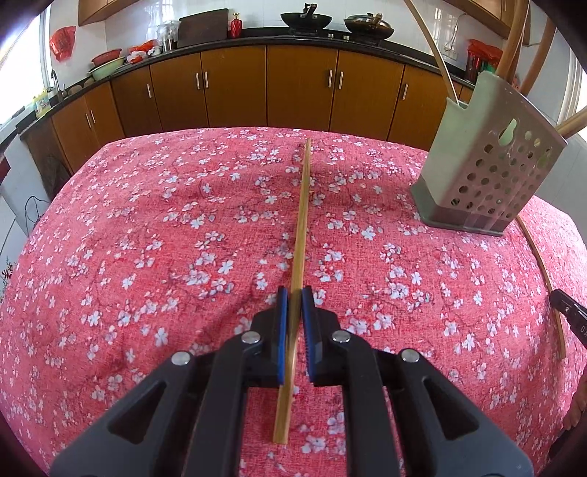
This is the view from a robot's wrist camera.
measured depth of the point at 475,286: 13.2 centimetres.
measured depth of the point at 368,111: 109.6 centimetres.
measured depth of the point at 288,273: 13.7 centimetres.
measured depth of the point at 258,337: 7.5 centimetres.
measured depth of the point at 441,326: 11.5 centimetres.
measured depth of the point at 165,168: 20.5 centimetres.
